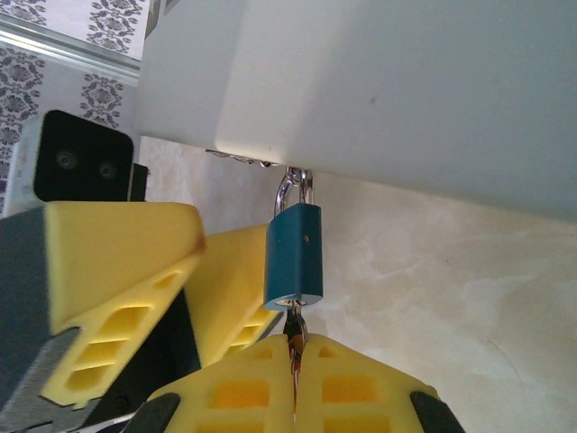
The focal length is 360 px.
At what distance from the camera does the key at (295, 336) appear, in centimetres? 9 centimetres
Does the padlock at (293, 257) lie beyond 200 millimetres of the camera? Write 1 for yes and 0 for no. 0
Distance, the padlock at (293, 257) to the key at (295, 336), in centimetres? 2 centimetres
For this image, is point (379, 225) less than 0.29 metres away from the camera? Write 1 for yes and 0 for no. 1
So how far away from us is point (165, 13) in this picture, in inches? 5 inches
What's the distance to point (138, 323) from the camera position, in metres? 0.09 metres
